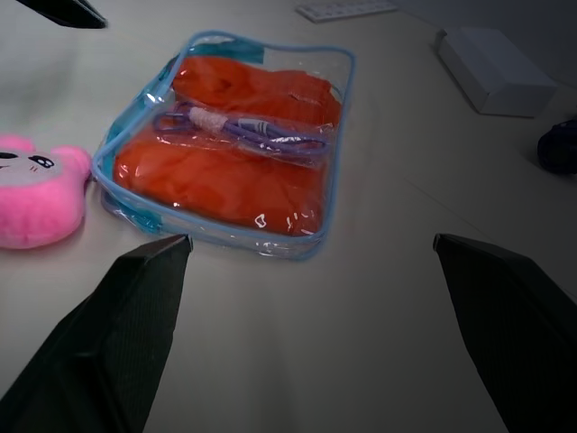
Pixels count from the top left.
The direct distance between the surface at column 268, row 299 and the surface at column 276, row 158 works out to 12.3 cm.
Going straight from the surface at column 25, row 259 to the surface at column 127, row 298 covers 22.0 cm.
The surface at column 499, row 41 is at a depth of 51.3 cm.
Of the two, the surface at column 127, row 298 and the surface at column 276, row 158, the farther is the surface at column 276, row 158.
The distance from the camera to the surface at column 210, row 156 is 29.3 cm.
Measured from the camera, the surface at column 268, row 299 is 23.6 cm away.
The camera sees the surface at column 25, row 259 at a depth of 23.1 cm.
